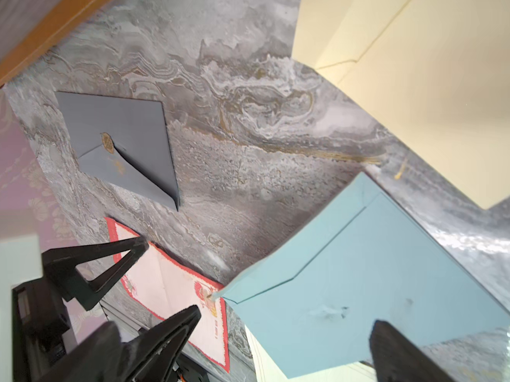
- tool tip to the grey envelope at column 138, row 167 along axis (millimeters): 221
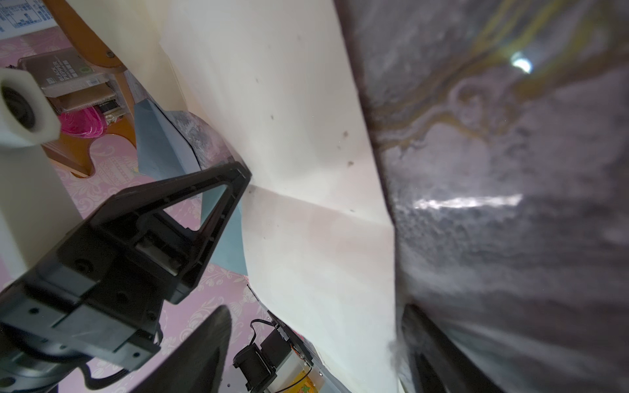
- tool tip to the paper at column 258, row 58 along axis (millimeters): 22
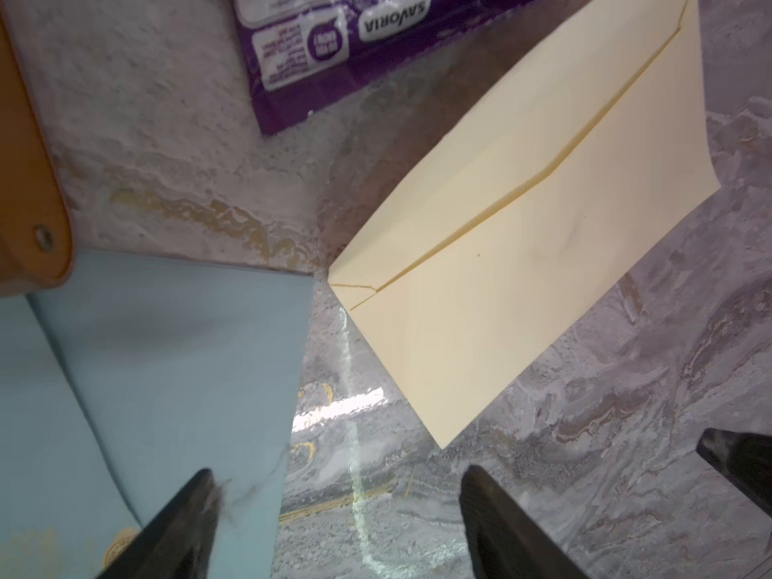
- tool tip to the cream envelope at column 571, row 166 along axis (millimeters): 106
